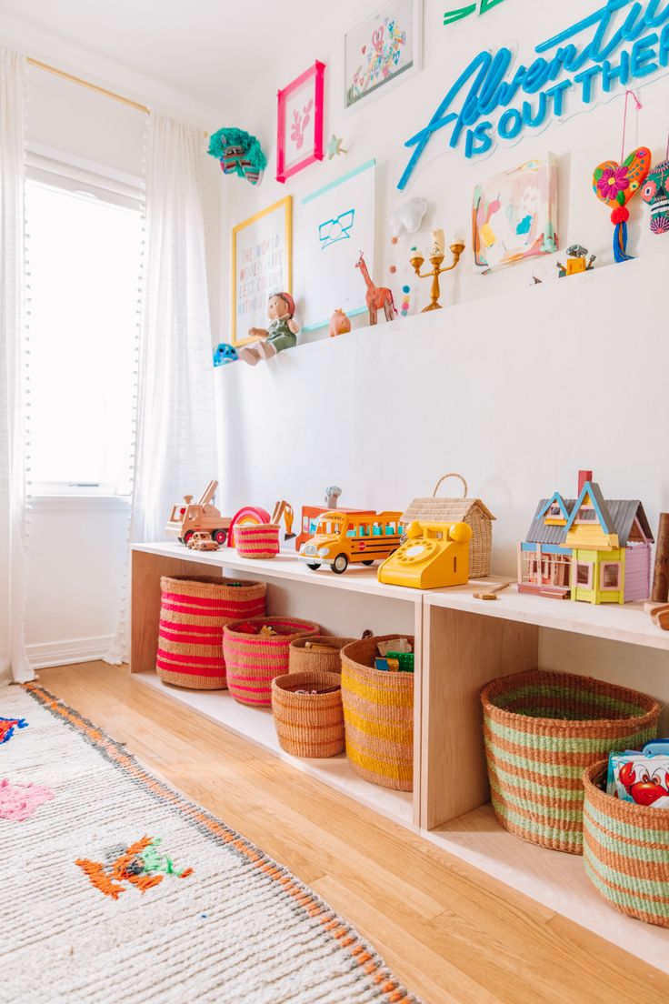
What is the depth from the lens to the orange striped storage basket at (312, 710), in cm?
164.1
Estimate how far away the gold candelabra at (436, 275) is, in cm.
187.0
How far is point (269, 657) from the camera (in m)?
2.01
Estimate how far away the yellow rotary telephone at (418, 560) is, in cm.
144.3
